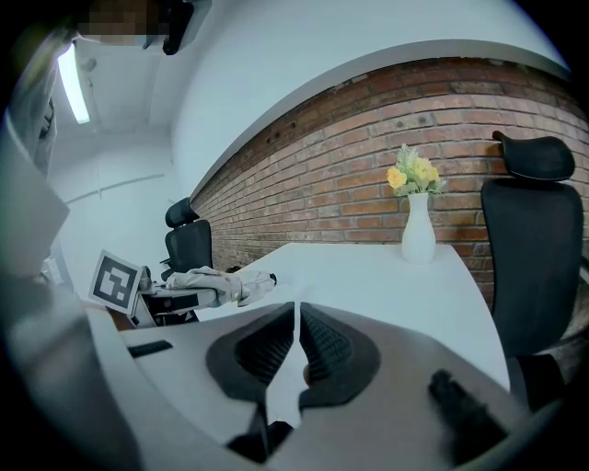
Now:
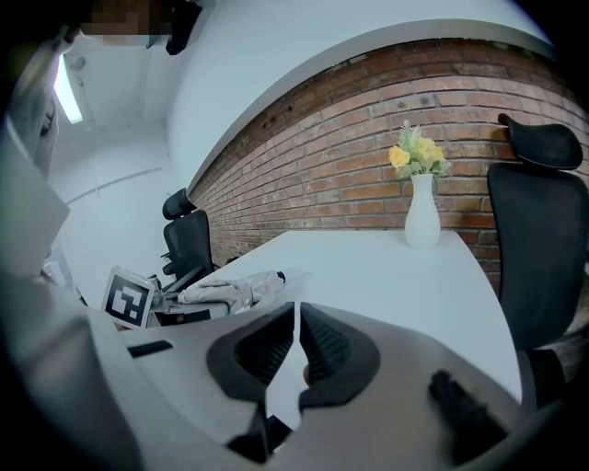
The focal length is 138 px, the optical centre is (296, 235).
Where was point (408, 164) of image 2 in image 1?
[405, 184]
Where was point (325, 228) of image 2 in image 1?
[325, 241]
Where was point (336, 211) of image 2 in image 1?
[336, 225]
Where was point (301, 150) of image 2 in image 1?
[303, 166]
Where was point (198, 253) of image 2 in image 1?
[198, 261]
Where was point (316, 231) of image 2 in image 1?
[316, 244]
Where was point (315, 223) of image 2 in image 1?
[315, 236]
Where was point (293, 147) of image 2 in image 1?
[295, 163]
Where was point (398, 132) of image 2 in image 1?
[396, 151]
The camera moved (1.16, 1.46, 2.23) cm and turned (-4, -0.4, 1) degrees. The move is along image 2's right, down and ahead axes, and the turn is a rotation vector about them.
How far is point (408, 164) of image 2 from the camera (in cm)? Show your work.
Same point in image 1: (405, 184)
Lens distortion: too large to triangulate
Depth by eye ≈ 25.1 cm
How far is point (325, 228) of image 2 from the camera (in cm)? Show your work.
Same point in image 1: (325, 241)
Lens distortion: small
Without the rotation = (325, 241) rotated by (4, 0.4, -1) degrees = (326, 231)
Shift in y = 231 - 228 = 3 px, too small to triangulate
Depth by eye ≈ 68.5 cm
